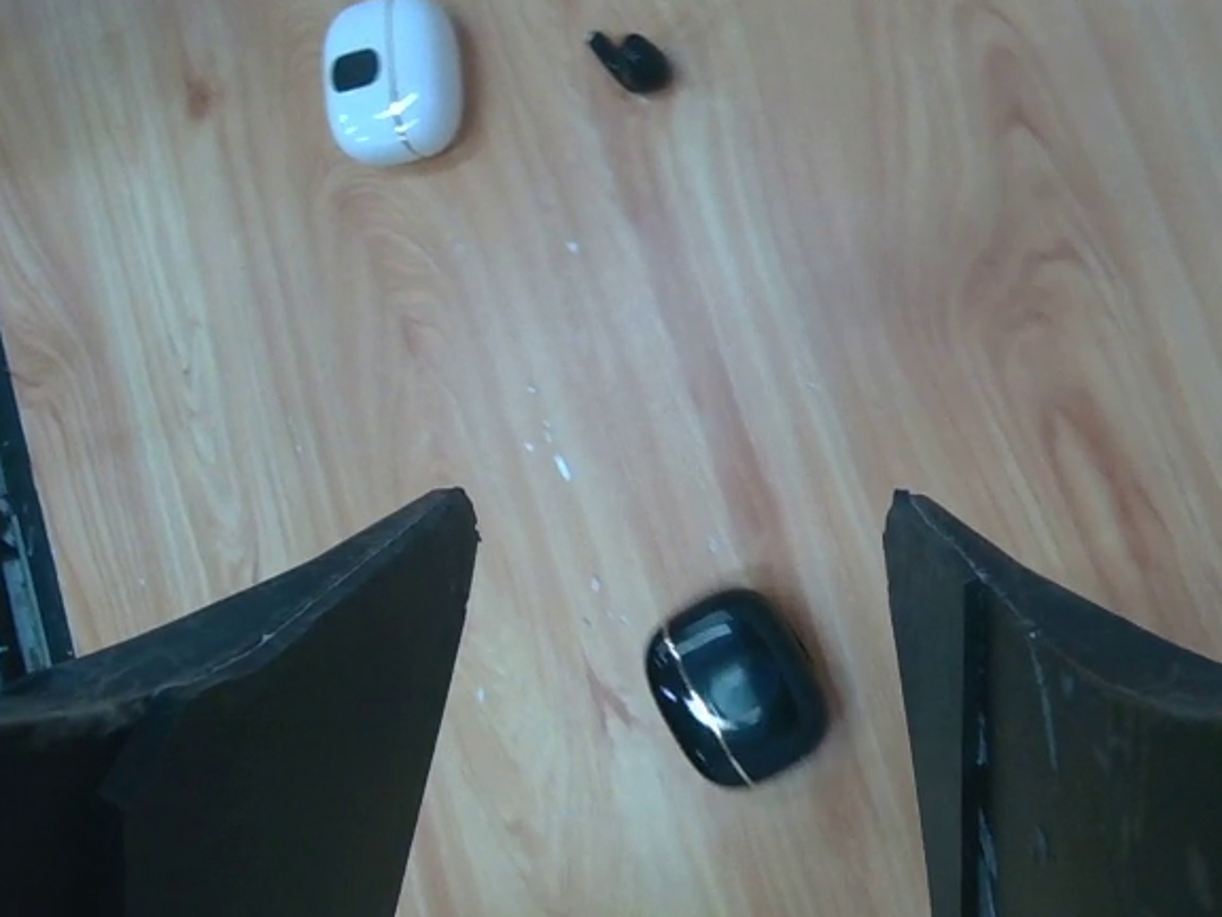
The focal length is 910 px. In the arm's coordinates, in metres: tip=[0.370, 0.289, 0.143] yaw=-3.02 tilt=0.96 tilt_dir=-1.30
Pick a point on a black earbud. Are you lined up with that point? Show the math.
Black earbud: pixel (635, 62)
Spot straight below the gripper: (778, 494)
Offset right in the picture ≈ -0.039 m
Offset up in the picture ≈ 0.131 m
Picture right, in the arm's axes = (cos(yaw), sin(yaw)) = (cos(-3.02), sin(-3.02)) = (-0.993, -0.121)
Picture up, in the arm's axes = (-sin(yaw), cos(yaw)) = (0.121, -0.993)
Move = offset right * picture right + offset up * picture up = -0.039 * (-0.993, -0.121) + 0.131 * (0.121, -0.993) = (0.055, -0.125) m
Goal = tip + move = (0.370, 0.289) + (0.055, -0.125) = (0.425, 0.164) m
Distance to move = sqrt(0.055^2 + (-0.125)^2) = 0.137 m
Lined up (within 0.02 m)? 0.137 >= 0.02, so no
